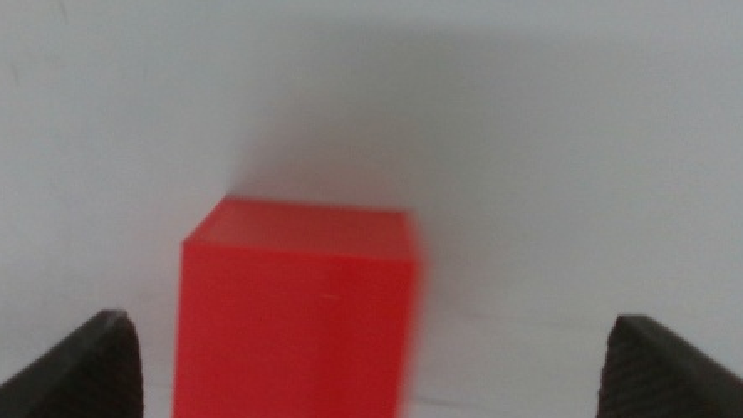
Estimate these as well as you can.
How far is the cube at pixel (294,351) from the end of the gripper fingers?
Measured at the fingertips, my distance to the cube at pixel (294,351) is 1.5 inches.

